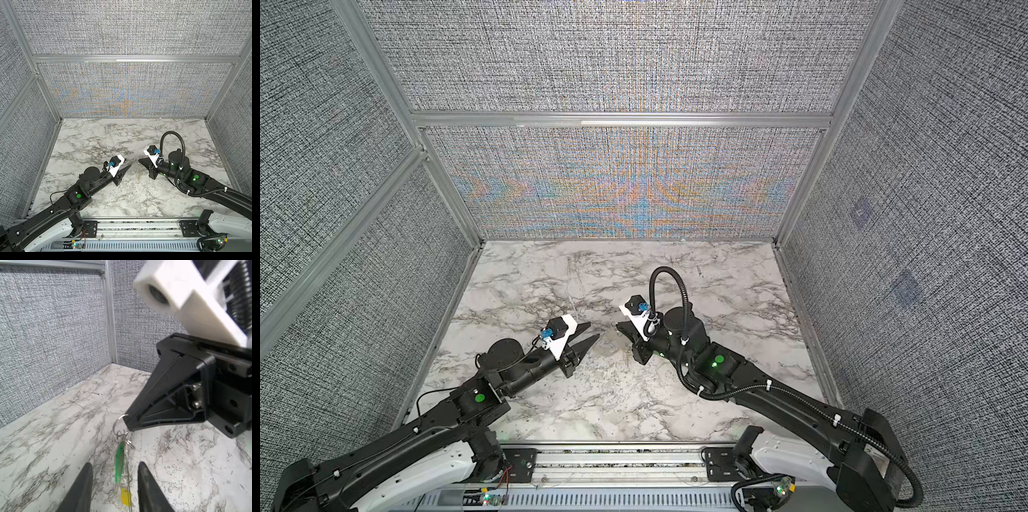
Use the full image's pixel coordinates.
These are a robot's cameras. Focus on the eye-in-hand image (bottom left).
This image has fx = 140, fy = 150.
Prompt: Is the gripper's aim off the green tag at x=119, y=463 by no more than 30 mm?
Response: no

